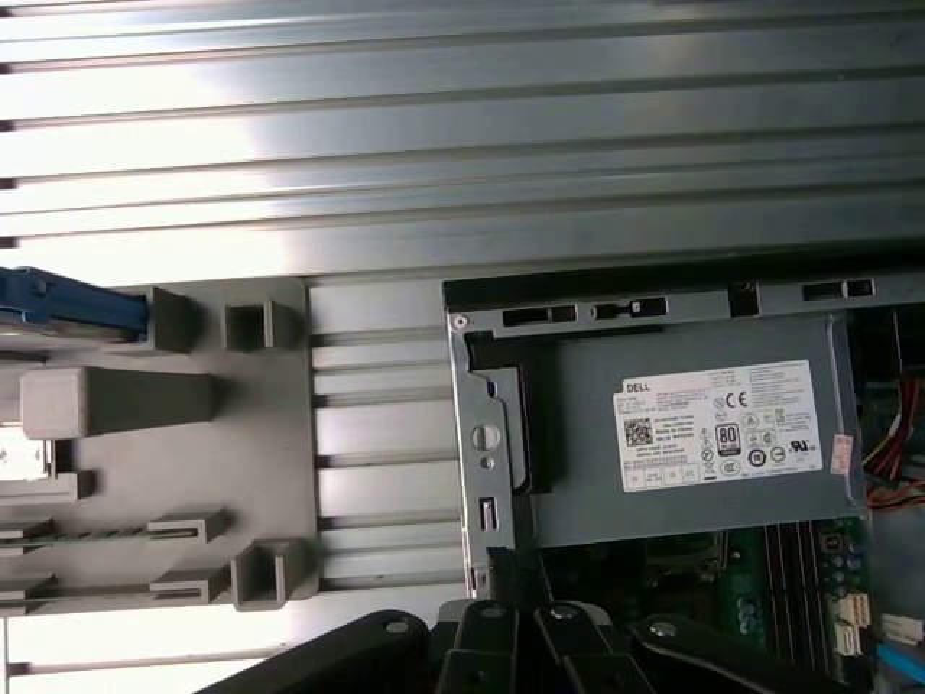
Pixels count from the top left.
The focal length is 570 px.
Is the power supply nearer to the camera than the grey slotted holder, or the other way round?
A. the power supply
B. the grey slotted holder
A. the power supply
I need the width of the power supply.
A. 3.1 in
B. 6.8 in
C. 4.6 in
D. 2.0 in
A. 3.1 in
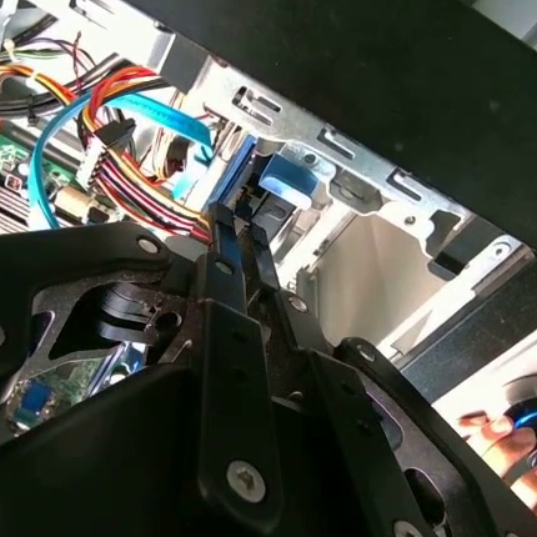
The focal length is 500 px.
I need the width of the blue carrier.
0.4 in.
